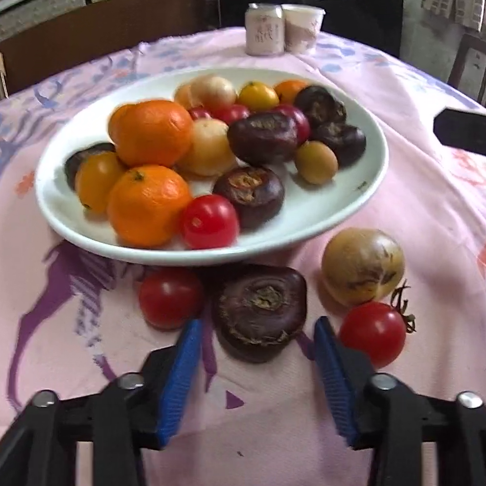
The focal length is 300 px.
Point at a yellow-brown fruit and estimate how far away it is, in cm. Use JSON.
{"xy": [362, 266], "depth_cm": 12.3}
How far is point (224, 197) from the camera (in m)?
0.15
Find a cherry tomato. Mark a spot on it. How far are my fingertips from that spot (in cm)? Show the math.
Where the fingertips would meet: pixel (255, 329), depth ≈ 13.1 cm
Cherry tomato: pixel (171, 296), depth ≈ 12.7 cm
Ahead = object depth - fingertip depth = 12.7 - 13.1 = -0.4 cm
Right of the fingertips ≈ -3.7 cm
Down from the fingertips ≈ -1.5 cm
Straight-line distance = √(ahead² + right² + down²) = √((-0.4)² + (-3.7)² + (-1.5)²) = 4.0 cm
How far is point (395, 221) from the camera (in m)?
0.18
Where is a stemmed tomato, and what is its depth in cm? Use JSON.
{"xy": [373, 332], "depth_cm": 11.0}
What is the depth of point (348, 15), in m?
1.01
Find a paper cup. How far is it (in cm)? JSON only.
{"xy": [302, 26], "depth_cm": 38.9}
